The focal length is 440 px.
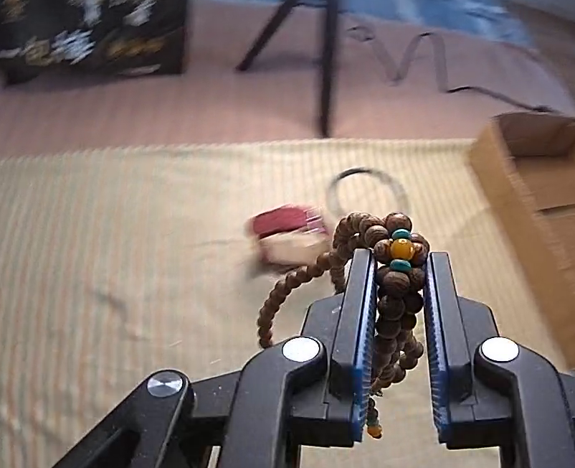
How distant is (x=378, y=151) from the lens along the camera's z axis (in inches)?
16.78

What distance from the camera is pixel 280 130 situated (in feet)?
1.409

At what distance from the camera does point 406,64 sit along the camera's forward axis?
531 millimetres

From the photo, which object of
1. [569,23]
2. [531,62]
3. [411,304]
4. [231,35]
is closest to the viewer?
[411,304]

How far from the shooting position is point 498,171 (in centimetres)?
36.7

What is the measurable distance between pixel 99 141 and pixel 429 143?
0.333 m

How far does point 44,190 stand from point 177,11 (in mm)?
210

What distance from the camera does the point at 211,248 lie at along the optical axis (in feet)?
1.119

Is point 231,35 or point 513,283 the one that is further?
point 231,35

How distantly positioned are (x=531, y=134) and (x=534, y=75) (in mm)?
243

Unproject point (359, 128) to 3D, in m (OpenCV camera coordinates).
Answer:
(0.075, -0.110, 0.451)

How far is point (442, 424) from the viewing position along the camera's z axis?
0.222 feet

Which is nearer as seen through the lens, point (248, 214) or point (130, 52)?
point (248, 214)

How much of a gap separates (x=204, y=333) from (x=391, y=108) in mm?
325

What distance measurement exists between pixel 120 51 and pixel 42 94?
0.325ft

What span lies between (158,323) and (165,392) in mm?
240

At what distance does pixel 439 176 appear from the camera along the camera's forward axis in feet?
1.378

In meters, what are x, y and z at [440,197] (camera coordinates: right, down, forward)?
(0.146, -0.034, 0.405)

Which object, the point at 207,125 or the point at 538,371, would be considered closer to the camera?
the point at 538,371

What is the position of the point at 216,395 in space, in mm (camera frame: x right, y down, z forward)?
(-15, 31, 82)

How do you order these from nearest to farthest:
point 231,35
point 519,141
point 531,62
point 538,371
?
point 538,371 → point 519,141 → point 231,35 → point 531,62

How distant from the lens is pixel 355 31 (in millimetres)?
557

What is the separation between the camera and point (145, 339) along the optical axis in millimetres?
293
